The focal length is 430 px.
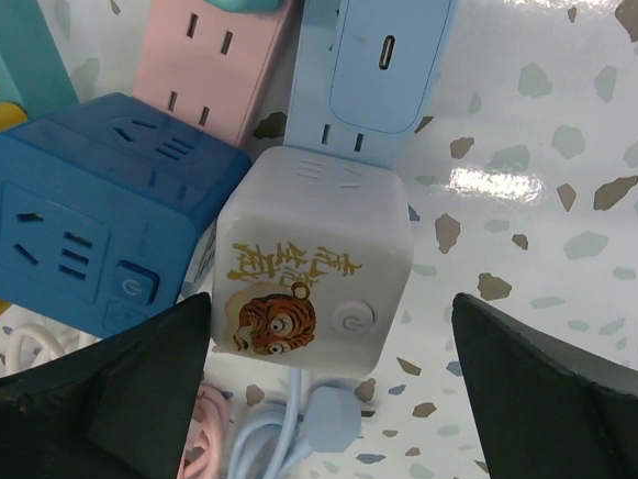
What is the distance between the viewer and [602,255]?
7.92 inches

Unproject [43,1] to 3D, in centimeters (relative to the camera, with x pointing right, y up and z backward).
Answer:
(-11.1, 9.5, -17.9)

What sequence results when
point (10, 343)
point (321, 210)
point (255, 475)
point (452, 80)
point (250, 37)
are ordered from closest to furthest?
point (321, 210) < point (250, 37) < point (452, 80) < point (10, 343) < point (255, 475)

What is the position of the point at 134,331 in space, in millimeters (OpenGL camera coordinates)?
(-47, -23, -110)

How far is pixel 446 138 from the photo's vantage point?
0.18 meters

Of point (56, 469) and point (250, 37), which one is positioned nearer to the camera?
point (56, 469)

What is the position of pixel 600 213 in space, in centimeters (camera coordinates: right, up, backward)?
(12.9, 1.2, -19.2)

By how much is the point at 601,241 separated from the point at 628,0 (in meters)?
0.10

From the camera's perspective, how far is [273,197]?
0.12 m

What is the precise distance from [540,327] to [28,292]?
230 mm

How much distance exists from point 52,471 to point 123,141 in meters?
0.10

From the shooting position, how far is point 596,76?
166 millimetres

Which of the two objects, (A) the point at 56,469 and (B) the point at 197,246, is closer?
(A) the point at 56,469

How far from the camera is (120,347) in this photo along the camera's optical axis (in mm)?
98

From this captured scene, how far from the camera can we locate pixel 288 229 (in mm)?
117

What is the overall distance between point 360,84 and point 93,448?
0.330 ft

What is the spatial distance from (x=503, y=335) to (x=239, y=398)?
0.22 metres

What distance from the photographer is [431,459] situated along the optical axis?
0.29m

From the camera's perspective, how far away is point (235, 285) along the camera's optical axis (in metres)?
0.13

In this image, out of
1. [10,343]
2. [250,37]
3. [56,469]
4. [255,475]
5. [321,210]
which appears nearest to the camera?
[56,469]

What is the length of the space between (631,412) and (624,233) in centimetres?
17.3

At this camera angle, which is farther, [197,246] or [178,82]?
[178,82]

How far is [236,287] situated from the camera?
127mm
